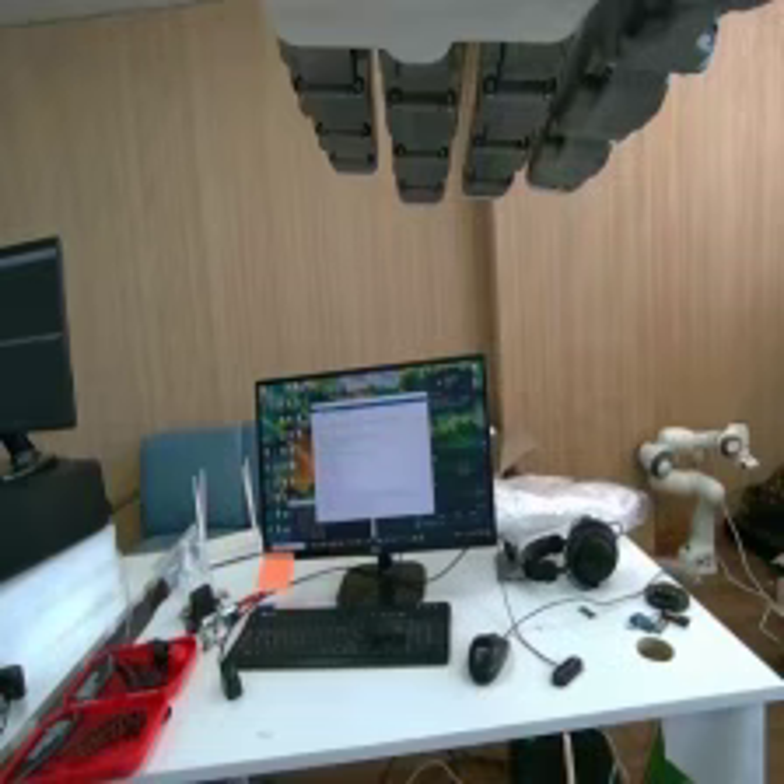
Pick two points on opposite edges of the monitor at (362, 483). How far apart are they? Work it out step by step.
True size ≈ 53.1 cm
Edges: (264, 490), (491, 475)
Size in pixels = √((491 − 264)² + (490 − 475)²) = 227 px
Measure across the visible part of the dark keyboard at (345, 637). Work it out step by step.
True size ≈ 44.0 cm
Edges: (235, 642), (449, 633)
Size in pixels = √((449 − 235)² + (642 − 633)²) = 214 px
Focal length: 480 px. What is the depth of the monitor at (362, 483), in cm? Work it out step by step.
Depth = focal length × true size / size in pixels = 480 × 53.1 / 227 = 112.3 cm
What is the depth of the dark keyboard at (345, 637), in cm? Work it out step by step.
Depth = focal length × true size / size in pixels = 480 × 44.0 / 214 = 98.7 cm
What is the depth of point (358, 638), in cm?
95.4
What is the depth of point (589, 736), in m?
1.05
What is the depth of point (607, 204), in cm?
261.0
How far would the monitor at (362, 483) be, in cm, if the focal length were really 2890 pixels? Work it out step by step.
Depth = focal length × true size / size in pixels = 2890 × 53.1 / 227 = 676.0 cm
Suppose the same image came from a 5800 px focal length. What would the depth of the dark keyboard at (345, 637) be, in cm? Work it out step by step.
Depth = focal length × true size / size in pixels = 5800 × 44.0 / 214 = 1192.5 cm
